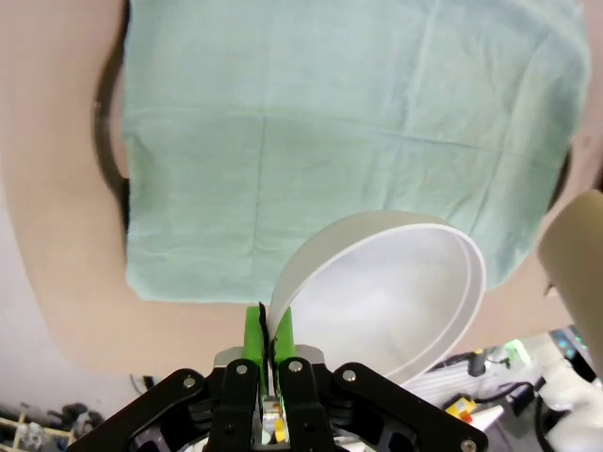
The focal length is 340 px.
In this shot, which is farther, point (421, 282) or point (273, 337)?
point (421, 282)

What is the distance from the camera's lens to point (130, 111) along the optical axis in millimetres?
206

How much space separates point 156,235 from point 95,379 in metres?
1.951

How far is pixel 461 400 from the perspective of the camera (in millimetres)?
884

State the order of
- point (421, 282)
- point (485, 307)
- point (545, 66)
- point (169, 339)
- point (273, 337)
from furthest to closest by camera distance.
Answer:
point (485, 307)
point (169, 339)
point (545, 66)
point (421, 282)
point (273, 337)

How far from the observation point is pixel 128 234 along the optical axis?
24.0cm

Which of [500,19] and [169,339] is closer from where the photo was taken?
[500,19]

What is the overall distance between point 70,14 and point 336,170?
0.770ft

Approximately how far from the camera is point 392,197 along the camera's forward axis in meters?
0.285

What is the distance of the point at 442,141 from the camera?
26.5cm

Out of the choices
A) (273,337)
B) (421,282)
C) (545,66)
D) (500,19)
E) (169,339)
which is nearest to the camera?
(273,337)

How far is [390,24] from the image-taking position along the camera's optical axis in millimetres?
208

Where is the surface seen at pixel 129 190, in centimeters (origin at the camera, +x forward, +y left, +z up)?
(22.6, 11.8, 3.1)

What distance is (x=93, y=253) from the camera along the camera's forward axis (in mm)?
264

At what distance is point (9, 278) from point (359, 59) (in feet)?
5.648

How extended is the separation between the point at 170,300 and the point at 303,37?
0.769 feet

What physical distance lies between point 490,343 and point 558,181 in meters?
0.307

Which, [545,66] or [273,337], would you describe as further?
[545,66]

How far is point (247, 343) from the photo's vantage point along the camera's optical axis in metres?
0.121

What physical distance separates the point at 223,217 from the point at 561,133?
13.81 inches

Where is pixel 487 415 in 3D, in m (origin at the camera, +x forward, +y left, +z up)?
(0.961, -0.689, -0.651)

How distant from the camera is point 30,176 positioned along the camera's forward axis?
0.709ft

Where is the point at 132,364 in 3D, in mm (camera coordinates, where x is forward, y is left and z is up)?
(347, 187, -153)
